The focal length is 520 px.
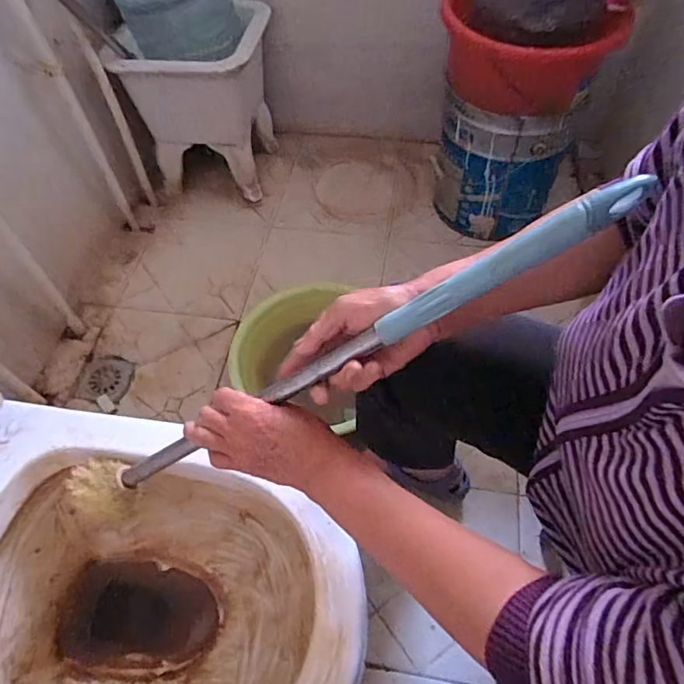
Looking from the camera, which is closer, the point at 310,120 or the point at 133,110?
the point at 133,110

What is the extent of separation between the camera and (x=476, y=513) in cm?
89.5

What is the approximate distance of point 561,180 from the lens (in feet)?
3.578

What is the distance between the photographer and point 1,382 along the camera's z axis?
916 millimetres

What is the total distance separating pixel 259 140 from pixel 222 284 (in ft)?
1.479

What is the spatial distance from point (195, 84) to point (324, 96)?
0.376m

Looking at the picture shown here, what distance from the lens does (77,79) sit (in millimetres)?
1021

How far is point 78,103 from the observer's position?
41.00 inches

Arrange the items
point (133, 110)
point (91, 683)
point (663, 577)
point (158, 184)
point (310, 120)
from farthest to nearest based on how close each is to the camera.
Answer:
point (310, 120) > point (158, 184) > point (133, 110) > point (91, 683) > point (663, 577)

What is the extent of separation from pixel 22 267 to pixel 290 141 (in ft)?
2.509

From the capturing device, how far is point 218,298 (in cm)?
119.4

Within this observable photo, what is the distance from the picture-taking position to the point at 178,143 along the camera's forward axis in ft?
3.989

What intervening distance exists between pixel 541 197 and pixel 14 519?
107.2 centimetres

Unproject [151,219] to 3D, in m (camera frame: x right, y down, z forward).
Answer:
(-0.469, -0.302, 1.284)

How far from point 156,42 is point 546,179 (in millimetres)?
859

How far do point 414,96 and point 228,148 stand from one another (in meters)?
0.529

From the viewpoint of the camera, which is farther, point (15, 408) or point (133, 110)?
point (133, 110)

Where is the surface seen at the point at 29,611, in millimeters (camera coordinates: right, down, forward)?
(-350, 302, 583)

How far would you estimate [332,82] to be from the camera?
1.341 metres

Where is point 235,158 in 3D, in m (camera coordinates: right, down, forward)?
(-0.262, -0.448, 1.274)

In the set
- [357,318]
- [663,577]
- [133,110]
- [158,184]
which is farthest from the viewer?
[158,184]

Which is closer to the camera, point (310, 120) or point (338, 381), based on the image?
point (338, 381)

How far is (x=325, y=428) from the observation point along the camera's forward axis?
441mm
